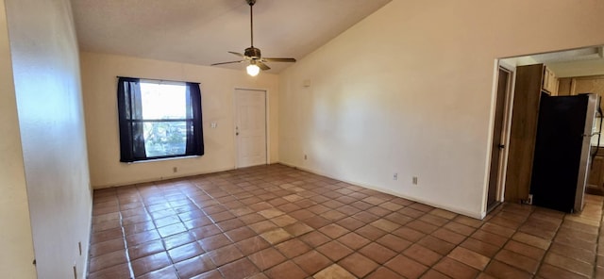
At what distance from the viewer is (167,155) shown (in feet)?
17.6

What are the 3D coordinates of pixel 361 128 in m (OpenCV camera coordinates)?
(1.09, -0.20, 4.75)

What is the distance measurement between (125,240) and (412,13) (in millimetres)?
4743

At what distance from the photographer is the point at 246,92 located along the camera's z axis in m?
6.37

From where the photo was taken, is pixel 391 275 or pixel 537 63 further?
pixel 537 63

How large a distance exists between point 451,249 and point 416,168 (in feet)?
4.99

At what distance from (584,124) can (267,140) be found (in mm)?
5779

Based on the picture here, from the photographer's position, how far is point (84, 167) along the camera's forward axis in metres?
3.32

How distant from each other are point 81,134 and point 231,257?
255 centimetres

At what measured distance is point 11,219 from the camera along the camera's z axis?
0.93 m

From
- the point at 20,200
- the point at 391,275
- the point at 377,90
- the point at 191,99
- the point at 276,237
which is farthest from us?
the point at 191,99

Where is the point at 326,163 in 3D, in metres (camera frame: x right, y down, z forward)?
(0.51, 0.51, 5.59)

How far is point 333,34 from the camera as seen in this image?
494cm

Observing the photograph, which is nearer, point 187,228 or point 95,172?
point 187,228

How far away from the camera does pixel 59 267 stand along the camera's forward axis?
1.37 m

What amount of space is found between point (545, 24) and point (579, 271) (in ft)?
8.11

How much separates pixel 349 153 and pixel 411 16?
2487mm

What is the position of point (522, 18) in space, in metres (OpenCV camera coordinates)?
(2.48, -1.37, 2.96)

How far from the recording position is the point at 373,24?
439cm

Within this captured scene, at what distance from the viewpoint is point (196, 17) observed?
3703 millimetres

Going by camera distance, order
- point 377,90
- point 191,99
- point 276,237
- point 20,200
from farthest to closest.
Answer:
1. point 191,99
2. point 377,90
3. point 276,237
4. point 20,200

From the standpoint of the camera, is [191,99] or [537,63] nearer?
[537,63]

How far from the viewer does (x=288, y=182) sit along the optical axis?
516cm
